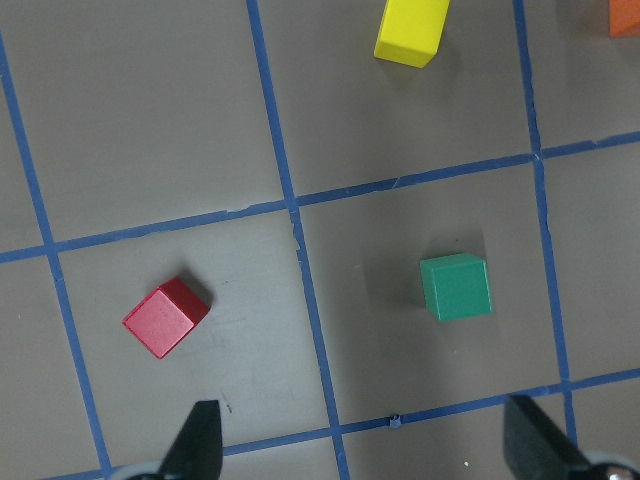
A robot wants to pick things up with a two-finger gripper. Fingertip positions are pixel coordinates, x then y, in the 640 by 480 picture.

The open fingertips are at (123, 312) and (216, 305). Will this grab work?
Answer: Yes

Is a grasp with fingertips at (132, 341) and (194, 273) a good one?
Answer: Yes

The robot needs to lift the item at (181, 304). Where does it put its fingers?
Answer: [[139, 282], [199, 346]]

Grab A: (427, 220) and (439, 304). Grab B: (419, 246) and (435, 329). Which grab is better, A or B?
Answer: B

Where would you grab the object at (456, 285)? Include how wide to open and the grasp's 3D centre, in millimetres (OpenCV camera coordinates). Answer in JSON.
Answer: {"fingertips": [[413, 291], [490, 274]], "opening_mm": 74, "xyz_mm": [122, 39, 439]}

